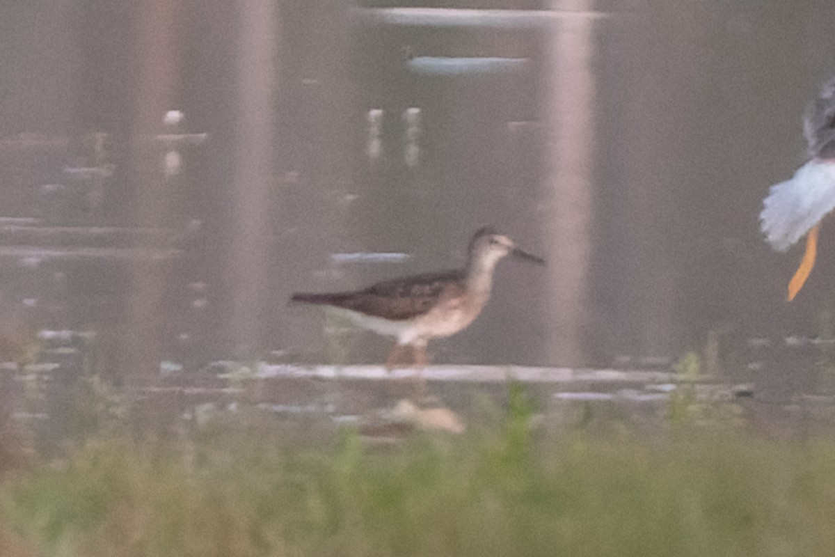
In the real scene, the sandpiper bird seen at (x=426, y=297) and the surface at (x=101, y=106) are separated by 0.357 meters, point to point.
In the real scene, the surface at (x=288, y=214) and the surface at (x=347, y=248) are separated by 0.065 meters, point to point.
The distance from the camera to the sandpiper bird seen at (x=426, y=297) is 1.029 meters.
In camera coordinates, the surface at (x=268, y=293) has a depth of 1.059 meters.
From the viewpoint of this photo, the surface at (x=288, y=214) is 1.066 meters away.
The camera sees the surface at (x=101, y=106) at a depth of 1.061 meters.
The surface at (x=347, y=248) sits 1.062 meters from the camera.
